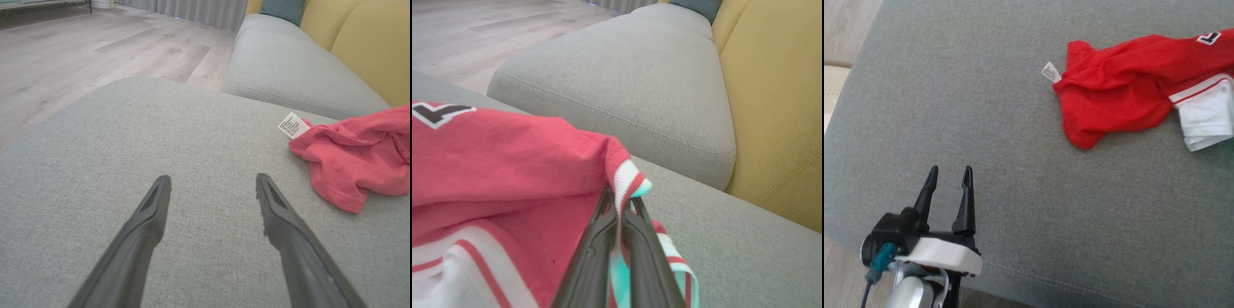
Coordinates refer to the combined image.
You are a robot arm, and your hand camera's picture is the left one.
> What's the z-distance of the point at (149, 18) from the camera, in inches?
113.1 inches
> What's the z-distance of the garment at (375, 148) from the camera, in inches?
10.5 inches
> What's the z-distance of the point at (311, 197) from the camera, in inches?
9.0 inches
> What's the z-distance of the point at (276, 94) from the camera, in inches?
23.4 inches
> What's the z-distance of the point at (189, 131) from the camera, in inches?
11.7 inches
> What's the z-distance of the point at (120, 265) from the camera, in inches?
2.4 inches
